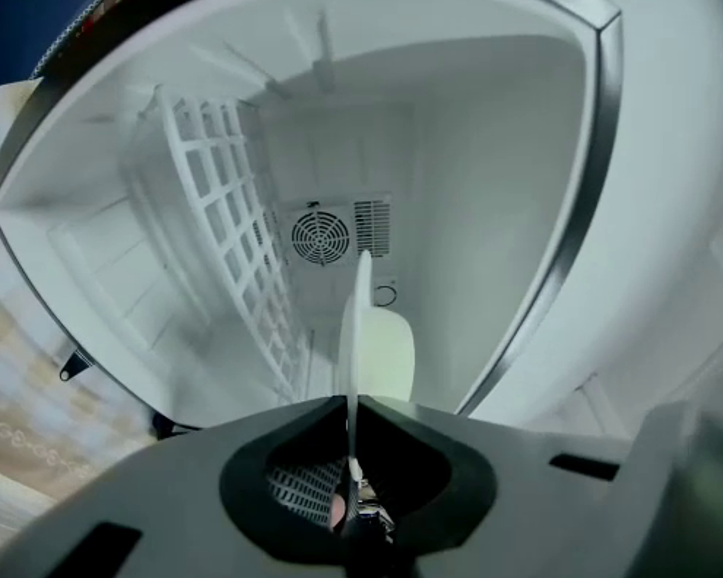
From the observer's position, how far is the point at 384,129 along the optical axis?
21.8cm

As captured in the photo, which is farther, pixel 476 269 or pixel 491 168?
pixel 476 269

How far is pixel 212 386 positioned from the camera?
0.295 meters

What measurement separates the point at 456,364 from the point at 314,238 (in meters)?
0.232

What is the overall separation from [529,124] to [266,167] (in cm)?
24.4

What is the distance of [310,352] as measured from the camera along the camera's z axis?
351mm

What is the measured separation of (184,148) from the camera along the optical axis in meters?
0.095

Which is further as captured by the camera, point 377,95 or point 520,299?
point 377,95

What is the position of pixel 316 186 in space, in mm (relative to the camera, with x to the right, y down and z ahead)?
(-55, -127, 253)

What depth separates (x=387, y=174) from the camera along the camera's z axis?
0.252 m

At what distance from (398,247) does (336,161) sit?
0.145 m

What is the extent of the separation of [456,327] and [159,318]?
40.1 cm

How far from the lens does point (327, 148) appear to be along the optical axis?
8.91 inches

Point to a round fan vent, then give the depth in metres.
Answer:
(317,237), 0.291 metres

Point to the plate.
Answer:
[358, 336]

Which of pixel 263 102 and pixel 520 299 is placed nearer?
pixel 520 299

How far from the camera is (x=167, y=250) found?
0.889ft

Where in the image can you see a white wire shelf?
(234, 243)

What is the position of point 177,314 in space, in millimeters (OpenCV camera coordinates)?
(-299, 42, 293)

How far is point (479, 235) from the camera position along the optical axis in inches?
6.36
